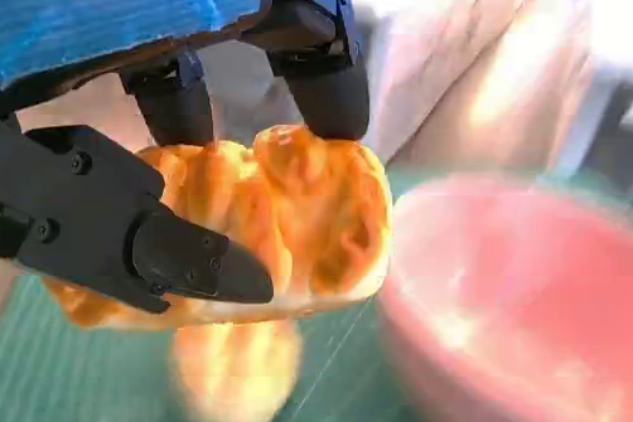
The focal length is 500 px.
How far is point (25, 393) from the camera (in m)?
0.28
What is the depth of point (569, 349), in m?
0.32
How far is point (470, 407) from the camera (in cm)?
21.3
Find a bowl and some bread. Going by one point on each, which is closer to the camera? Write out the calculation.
Bowl: pixel (530, 300), depth ≈ 34.7 cm
Bread: pixel (232, 372), depth ≈ 25.4 cm
Comparison: 25.4 < 34.7
Closer to the camera: bread
